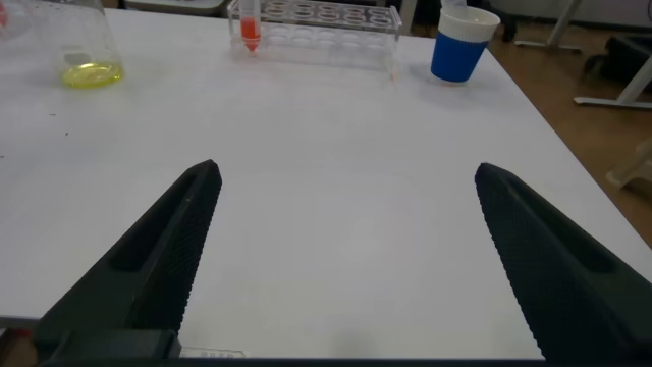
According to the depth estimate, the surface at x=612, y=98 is two thousand one hundred thirty-five millimetres from the camera.
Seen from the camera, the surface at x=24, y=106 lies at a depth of three hundred sixty-eight millimetres.
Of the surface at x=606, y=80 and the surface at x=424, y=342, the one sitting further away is the surface at x=606, y=80.
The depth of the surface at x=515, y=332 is two hundred thirty-one millimetres.
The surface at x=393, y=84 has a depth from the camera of four hundred seventy-nine millimetres.
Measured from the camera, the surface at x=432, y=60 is four hundred ninety-nine millimetres away.
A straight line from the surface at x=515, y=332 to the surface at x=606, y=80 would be two thousand nine hundred sixty-nine millimetres long.
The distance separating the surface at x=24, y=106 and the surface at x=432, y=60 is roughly five hundred twenty-eight millimetres.
